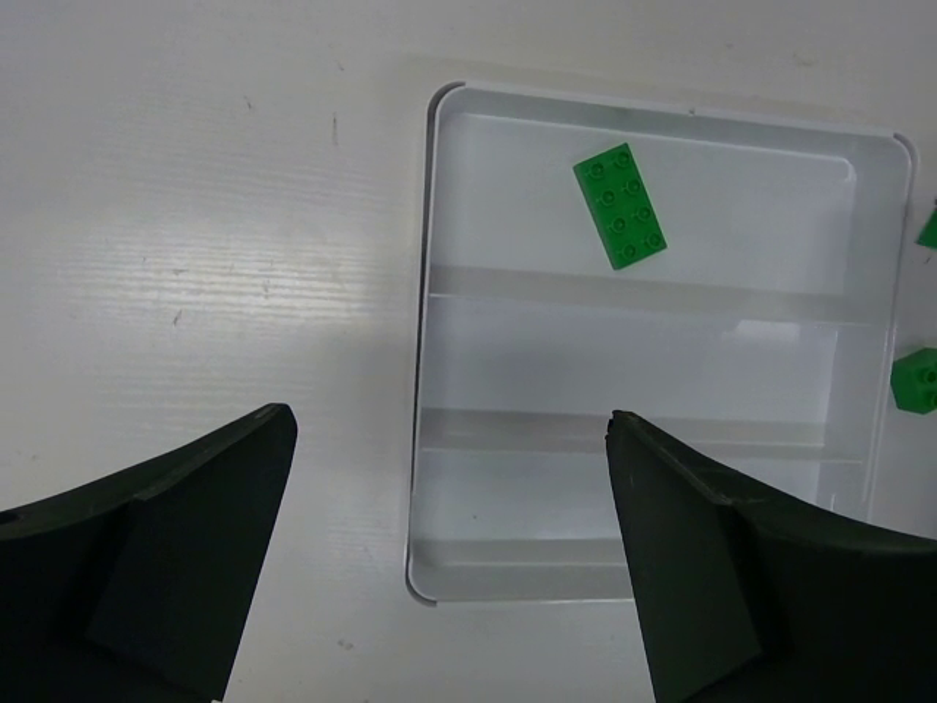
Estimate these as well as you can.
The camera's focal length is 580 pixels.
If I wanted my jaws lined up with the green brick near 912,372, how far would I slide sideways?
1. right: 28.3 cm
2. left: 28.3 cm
1
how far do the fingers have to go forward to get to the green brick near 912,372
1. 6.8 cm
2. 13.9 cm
2
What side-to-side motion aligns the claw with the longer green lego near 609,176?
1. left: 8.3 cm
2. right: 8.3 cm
2
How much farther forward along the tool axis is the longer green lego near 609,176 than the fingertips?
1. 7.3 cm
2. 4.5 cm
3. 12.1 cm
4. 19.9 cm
4
